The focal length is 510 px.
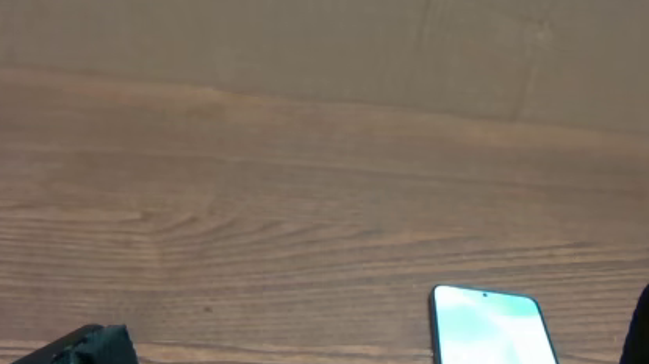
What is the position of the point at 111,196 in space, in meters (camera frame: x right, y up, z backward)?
(-0.163, -0.011, -0.407)

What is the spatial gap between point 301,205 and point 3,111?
0.999 feet

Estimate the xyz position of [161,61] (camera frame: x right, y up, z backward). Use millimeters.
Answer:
(-184, 137, -591)

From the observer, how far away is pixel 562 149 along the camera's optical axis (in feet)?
1.913

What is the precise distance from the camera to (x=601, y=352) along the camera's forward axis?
0.322 metres

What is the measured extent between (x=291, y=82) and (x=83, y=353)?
54.3cm

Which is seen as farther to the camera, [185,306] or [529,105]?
[529,105]

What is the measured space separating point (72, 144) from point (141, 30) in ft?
0.573

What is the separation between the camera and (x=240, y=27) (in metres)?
0.574

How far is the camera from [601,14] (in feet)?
1.893

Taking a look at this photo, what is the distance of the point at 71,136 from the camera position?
0.475 metres

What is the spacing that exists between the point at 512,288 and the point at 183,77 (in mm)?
431

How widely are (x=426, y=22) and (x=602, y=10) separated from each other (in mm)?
214

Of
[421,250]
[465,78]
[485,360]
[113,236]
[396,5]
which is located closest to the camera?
[485,360]

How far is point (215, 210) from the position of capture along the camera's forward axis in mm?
406

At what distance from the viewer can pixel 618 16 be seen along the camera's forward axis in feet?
1.898

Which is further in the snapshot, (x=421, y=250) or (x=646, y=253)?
(x=646, y=253)

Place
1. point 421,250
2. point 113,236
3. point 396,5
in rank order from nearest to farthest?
point 113,236, point 421,250, point 396,5

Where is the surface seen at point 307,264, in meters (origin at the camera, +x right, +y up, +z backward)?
(-0.011, -0.059, -0.364)

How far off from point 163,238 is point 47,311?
3.41 inches

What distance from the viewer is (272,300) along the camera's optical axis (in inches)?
13.04

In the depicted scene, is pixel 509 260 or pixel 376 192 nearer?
pixel 509 260

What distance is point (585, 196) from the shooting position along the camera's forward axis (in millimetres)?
495
